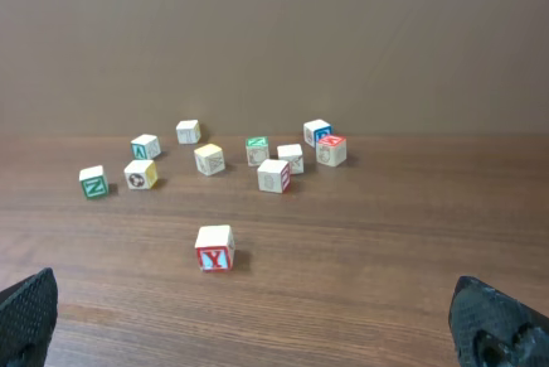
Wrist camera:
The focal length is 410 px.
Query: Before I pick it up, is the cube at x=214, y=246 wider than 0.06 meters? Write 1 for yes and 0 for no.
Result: 0
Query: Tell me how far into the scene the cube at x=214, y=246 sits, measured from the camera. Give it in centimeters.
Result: approx. 37.5 centimeters
